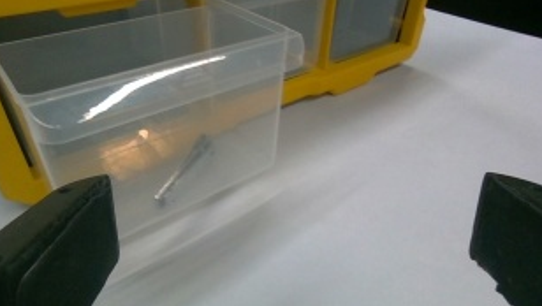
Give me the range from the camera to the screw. About 18.0 centimeters.
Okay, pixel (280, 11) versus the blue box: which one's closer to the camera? Blue box not visible.
